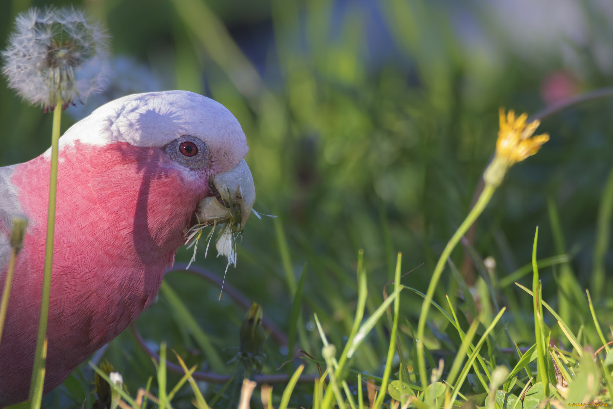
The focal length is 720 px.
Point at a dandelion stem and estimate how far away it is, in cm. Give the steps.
Location: (47, 257)
Edge pixels: (32, 407), (59, 98)
Apparent size = √((59 - 32)² + (407 - 98)²) = 310 px
True size ≈ 9.6 cm
Distance from the camera = focal length · true size / apparent size = 720 · 9.6 / 310 = 22.3 cm
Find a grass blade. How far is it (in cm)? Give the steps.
Location: (538, 320)
Edge pixels: (537, 226), (545, 395)
Apparent size = √((545 - 537)² + (395 - 226)²) = 169 px
True size ≈ 5.7 cm
Distance from the camera = focal length · true size / apparent size = 720 · 5.7 / 169 = 24.3 cm
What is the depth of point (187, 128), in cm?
25.8
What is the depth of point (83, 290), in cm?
25.2
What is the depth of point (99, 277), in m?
0.25
